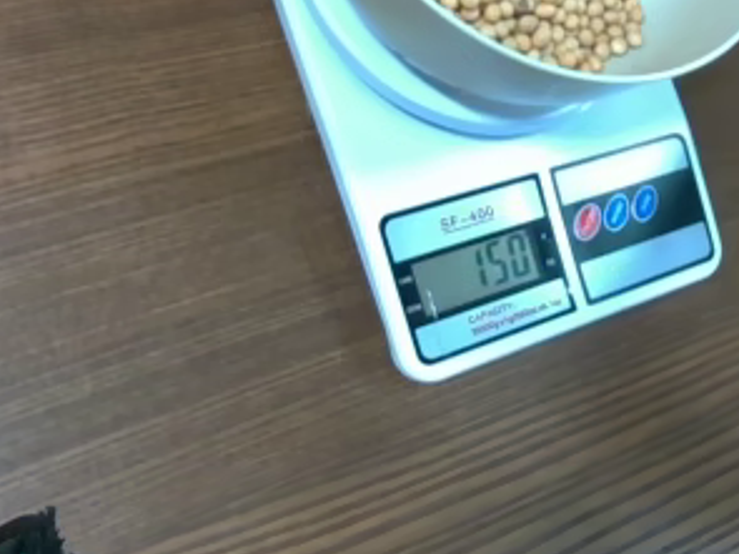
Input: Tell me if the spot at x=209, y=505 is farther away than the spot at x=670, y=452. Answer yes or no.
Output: no
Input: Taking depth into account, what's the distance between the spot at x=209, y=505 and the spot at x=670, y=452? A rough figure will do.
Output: Looks like 7 inches.
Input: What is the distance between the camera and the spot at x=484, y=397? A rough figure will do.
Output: 12 inches, roughly.
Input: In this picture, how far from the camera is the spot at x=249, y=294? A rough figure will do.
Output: Approximately 12 inches.
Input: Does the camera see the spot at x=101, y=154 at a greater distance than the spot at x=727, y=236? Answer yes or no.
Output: no
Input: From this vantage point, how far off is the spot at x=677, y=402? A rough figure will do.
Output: I'd estimate 13 inches.
